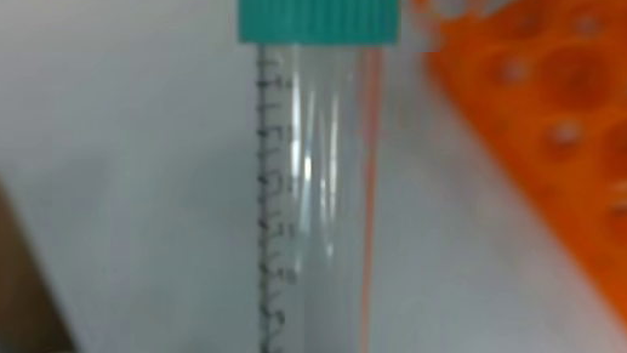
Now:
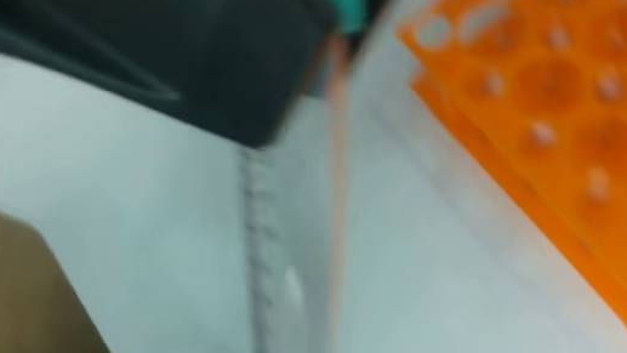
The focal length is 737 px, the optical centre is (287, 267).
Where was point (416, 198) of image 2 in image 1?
[412, 191]
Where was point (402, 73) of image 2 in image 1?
[410, 48]
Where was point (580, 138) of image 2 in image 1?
[608, 142]
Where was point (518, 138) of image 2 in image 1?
[537, 135]
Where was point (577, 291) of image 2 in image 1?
[583, 315]
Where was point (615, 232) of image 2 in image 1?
out of view
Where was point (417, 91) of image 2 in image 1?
[426, 70]
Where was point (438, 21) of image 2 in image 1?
out of view
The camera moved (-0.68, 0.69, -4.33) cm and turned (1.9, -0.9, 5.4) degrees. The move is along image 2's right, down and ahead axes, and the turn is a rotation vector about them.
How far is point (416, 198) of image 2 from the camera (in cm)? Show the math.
Same point in image 1: (412, 191)
Lens distortion: small
Without the rotation = (412, 191) rotated by (-1.9, 0.9, -5.4) degrees = (417, 203)
Shift in y = 203 − 198 = 5 px, too small to triangulate
Estimated depth ≈ 37.4 cm
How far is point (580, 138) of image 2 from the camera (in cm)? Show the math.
Same point in image 1: (608, 142)
Lens distortion: small
Without the rotation = (608, 142) rotated by (-1.9, 0.9, -5.4) degrees = (608, 136)
Shift in x = 608 − 580 = 28 px
Pixels from centre = 608 − 287 = 321 px
Depth = (focal length × move right − pixels from centre × move ahead) / shift = (737 × (-0.68) − 321 × (-4.33)) / 28 = (-501.16 − (-1389.93)) / 28 = 888.77 / 28 = 31.7 cm
